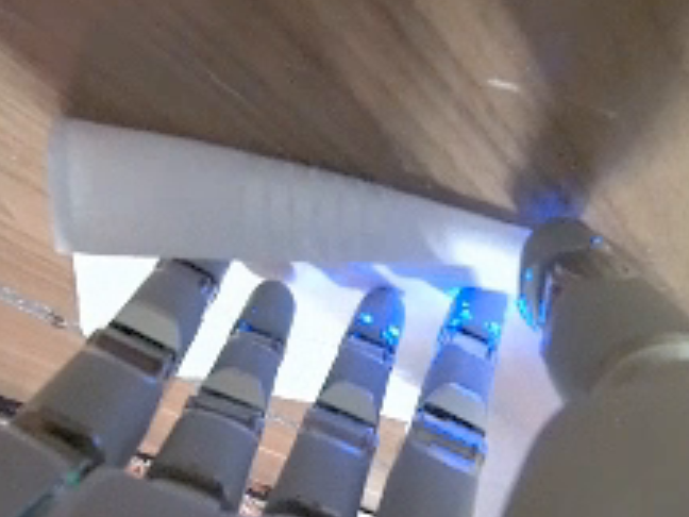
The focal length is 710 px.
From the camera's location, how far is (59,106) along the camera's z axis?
0.122m

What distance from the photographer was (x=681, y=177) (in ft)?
0.336

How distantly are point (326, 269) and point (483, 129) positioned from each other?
0.163ft

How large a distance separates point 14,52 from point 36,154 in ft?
0.092

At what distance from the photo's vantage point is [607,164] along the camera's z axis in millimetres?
104

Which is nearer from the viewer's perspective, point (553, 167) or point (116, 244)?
point (553, 167)

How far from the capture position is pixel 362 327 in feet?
0.464

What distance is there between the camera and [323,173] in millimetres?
119

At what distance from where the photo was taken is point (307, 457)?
11.7 cm

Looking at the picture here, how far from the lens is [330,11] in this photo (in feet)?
0.304

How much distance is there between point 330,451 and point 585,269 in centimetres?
4.9

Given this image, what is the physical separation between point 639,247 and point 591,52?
4.3 cm

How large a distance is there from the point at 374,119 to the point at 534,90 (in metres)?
0.024

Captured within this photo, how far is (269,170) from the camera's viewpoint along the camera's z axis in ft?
0.391

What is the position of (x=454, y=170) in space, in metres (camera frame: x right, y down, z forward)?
(0.017, -0.012, 0.112)

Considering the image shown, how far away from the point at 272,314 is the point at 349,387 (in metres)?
0.022

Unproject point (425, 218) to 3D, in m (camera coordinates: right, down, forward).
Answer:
(0.014, -0.006, 0.120)

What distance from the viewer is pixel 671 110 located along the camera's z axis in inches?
3.65

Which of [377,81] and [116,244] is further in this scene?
[116,244]

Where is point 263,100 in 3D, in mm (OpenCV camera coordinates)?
(-12, -21, 109)
